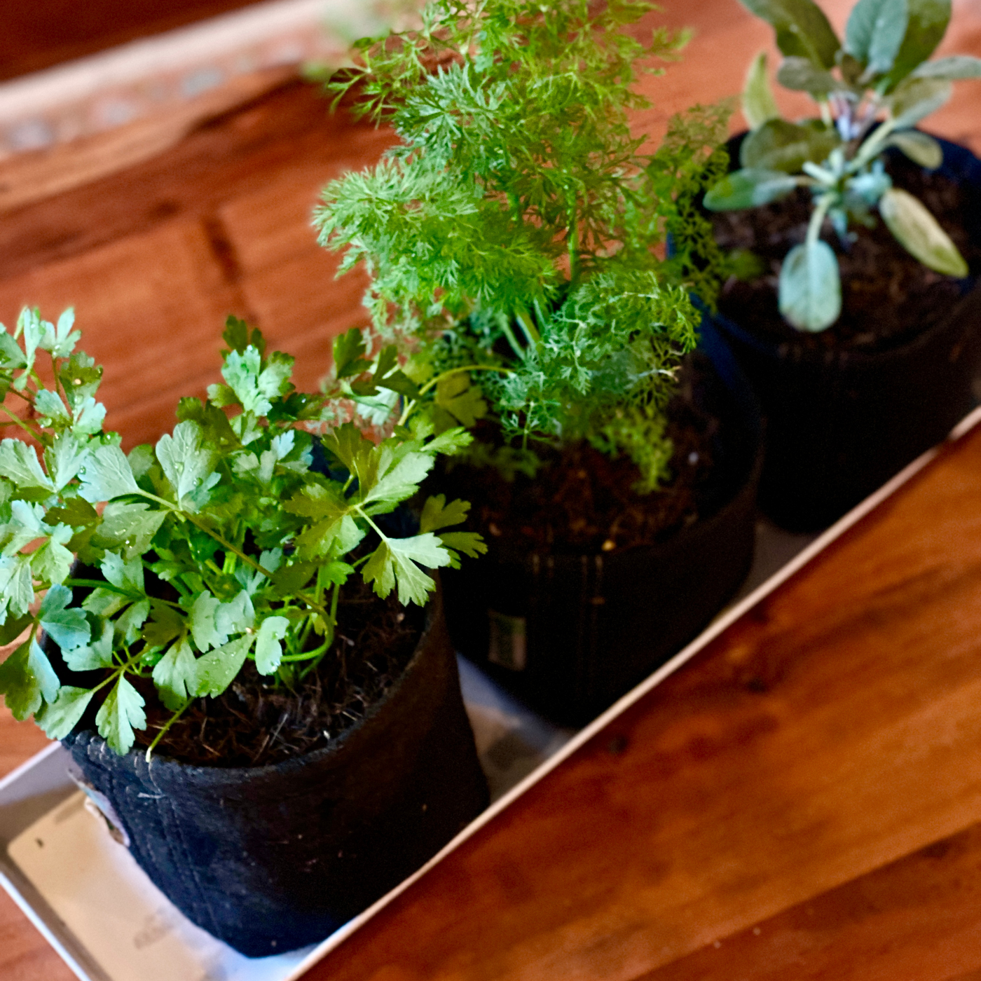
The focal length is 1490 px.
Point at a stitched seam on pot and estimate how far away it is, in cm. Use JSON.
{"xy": [190, 868], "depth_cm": 64.5}
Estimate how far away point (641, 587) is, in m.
0.702
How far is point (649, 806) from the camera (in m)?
0.751
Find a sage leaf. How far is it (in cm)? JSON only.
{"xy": [787, 146], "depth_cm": 78.4}
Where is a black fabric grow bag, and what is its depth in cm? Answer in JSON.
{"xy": [302, 812], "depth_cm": 60.8}
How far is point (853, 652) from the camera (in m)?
0.801
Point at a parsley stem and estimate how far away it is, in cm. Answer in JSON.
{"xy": [230, 547], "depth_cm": 56.3}
